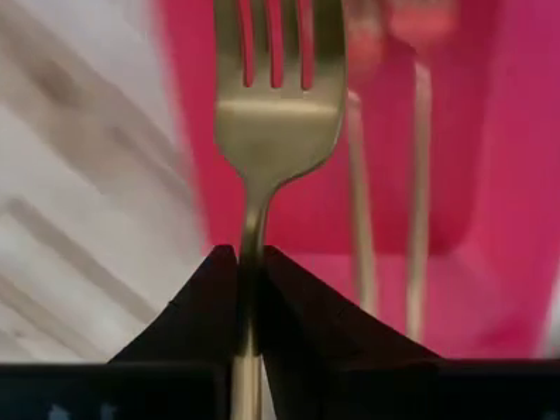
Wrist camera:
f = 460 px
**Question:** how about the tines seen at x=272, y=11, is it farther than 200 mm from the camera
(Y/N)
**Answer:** N

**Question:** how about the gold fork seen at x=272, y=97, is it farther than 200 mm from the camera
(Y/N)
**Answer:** N

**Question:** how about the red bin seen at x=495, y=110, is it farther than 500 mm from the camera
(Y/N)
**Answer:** N

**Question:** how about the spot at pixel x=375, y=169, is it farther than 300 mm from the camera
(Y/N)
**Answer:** N

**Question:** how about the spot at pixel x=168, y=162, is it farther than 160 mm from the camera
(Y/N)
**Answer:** Y

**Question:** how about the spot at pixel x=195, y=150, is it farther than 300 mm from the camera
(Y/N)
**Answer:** N

